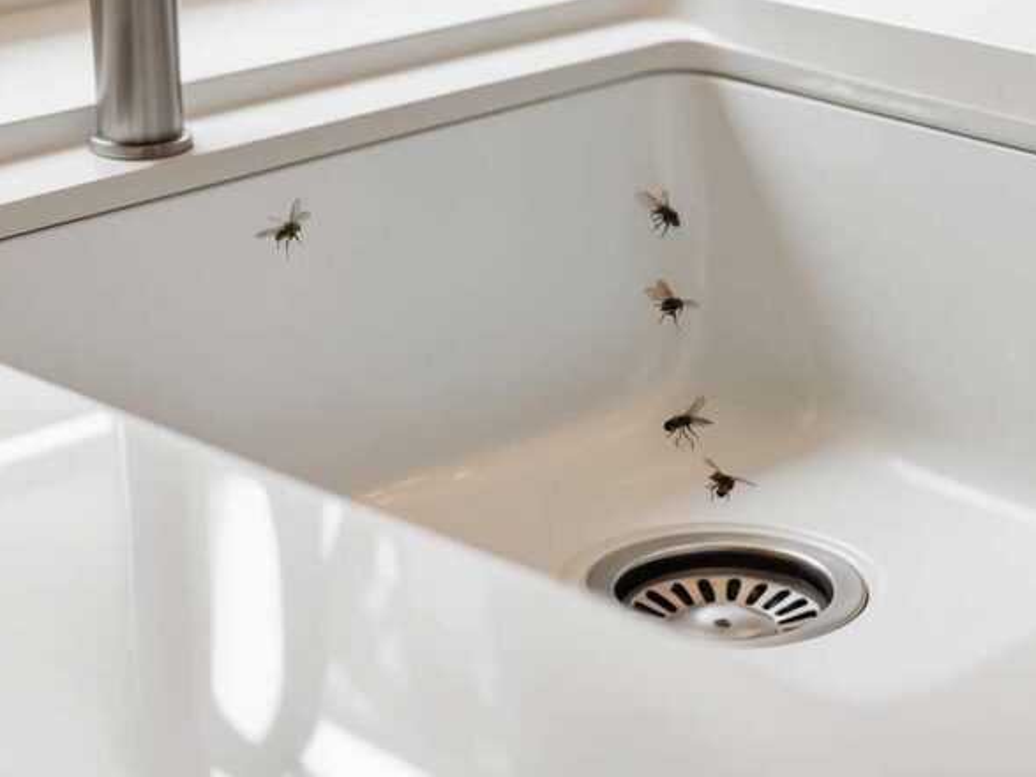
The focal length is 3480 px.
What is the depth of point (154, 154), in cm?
134.0
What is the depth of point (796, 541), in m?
1.438
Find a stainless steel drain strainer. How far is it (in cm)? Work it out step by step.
Pixel: (735, 585)
Opposite edges: (590, 571), (865, 597)
Size in the image = sqrt((865 - 590)**2 + (597 - 571)**2) = 276 px
Real size ~ 11.2 cm
Depth = focal length * real size / size in the image = 3480 * 11.2 / 276 = 141.2 cm
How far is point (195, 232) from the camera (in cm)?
135.4
